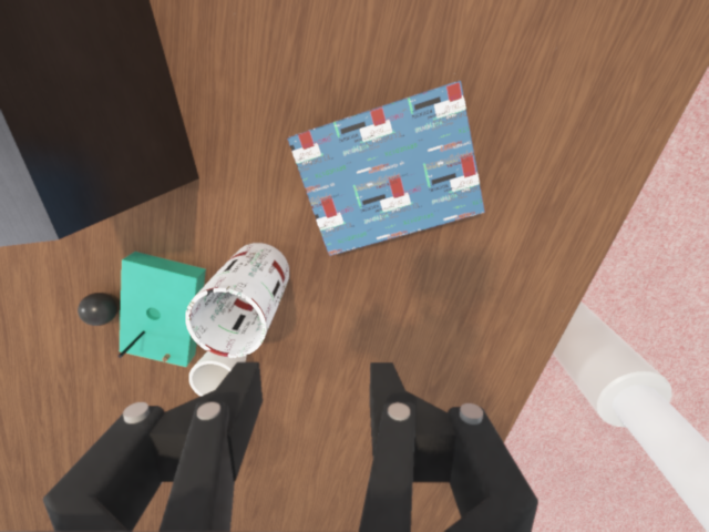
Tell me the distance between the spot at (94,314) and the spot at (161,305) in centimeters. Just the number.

7.4

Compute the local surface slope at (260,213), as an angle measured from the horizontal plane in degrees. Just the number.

0

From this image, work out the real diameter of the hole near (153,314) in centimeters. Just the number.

1.7

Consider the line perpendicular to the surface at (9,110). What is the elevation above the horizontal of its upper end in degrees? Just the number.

0

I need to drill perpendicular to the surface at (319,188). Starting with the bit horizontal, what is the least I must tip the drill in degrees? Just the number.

90

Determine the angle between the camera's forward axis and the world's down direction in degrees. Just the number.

23

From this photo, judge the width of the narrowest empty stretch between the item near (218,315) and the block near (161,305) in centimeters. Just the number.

3.1

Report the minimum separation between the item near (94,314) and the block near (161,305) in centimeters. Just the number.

1.0

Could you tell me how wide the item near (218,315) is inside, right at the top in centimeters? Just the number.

6.5

